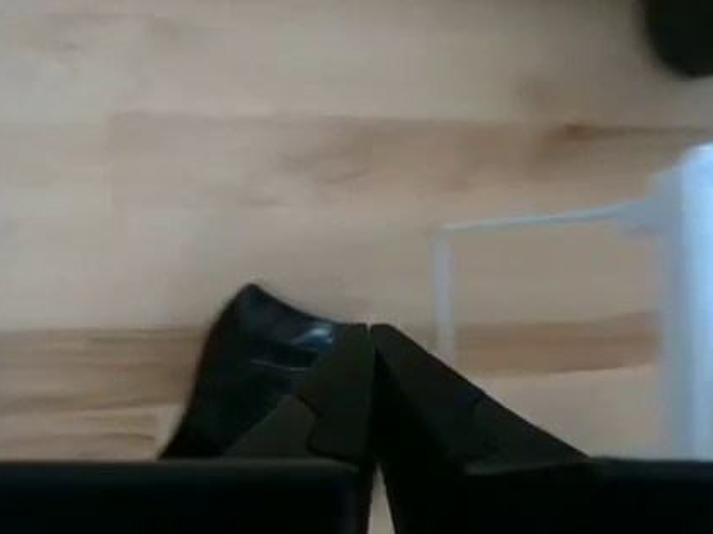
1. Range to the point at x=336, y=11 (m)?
0.265m
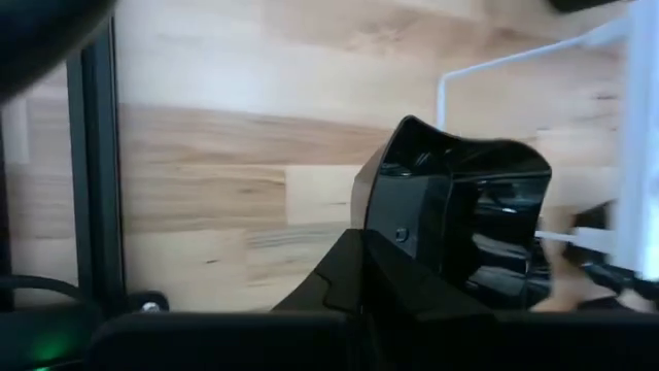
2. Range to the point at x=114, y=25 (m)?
0.196m
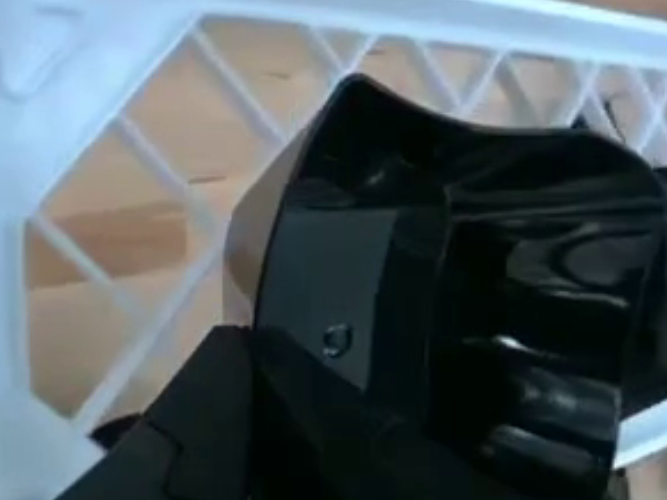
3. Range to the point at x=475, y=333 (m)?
0.149m
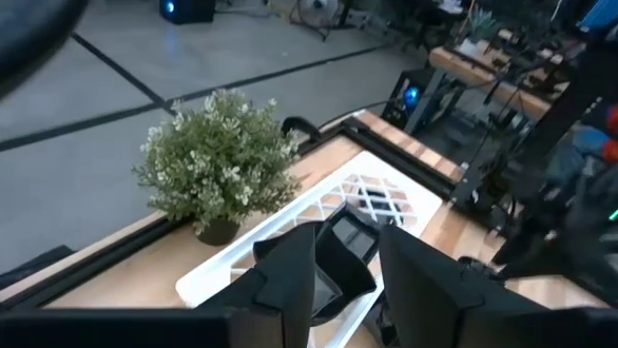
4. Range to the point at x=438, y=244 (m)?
0.648m
